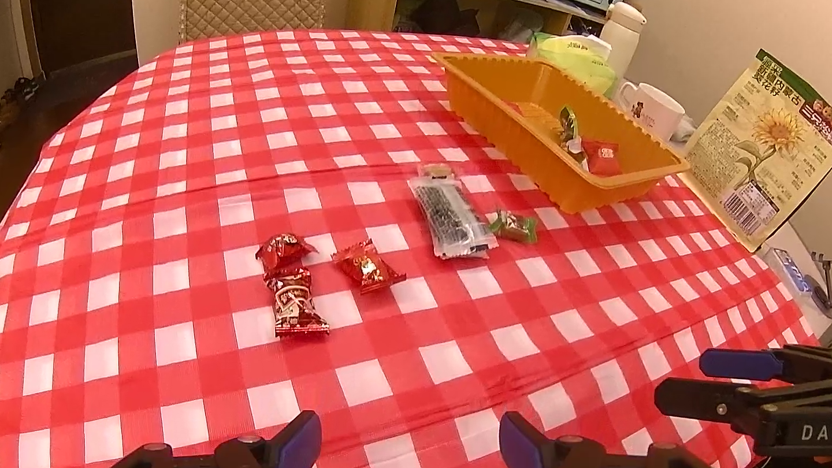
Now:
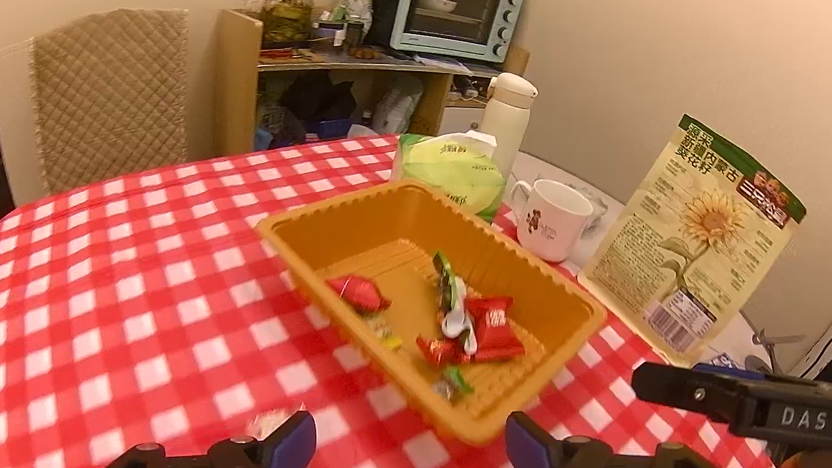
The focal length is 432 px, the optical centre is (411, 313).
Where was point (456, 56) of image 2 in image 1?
[575, 0]
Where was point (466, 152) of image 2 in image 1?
[587, 50]
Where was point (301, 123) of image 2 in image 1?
hidden
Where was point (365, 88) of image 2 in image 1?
[488, 18]
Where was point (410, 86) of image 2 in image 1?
[531, 21]
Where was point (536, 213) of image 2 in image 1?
[640, 104]
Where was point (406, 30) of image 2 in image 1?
out of view
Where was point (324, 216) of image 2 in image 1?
[480, 63]
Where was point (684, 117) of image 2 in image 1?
[760, 51]
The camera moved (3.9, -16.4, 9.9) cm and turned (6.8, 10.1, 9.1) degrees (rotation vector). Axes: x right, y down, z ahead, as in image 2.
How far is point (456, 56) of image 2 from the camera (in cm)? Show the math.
Match in image 1: (575, 0)
Lens distortion: too large to triangulate
Depth by eye ≈ 120.5 cm
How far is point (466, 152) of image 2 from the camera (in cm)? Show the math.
Match in image 1: (587, 50)
Lens distortion: too large to triangulate
Depth by eye ≈ 51.4 cm
